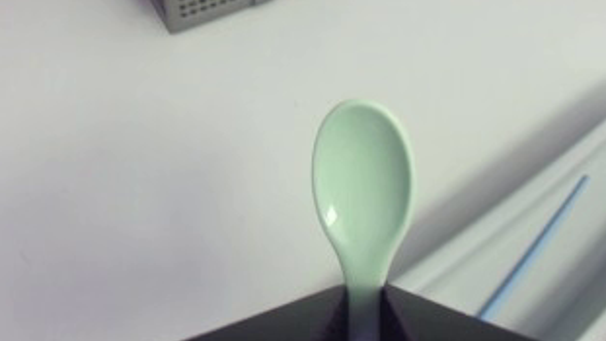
Is the thin blue stick located at 536,248 located more distant from the camera compared to the pale green spoon located at 361,197? True or false? True
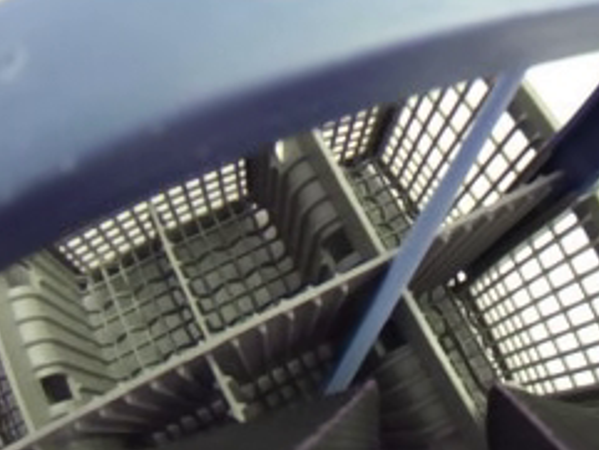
Is the spot at pixel 85,416 located more distant from the camera compared to the blue handle located at 287,38? True or false? True
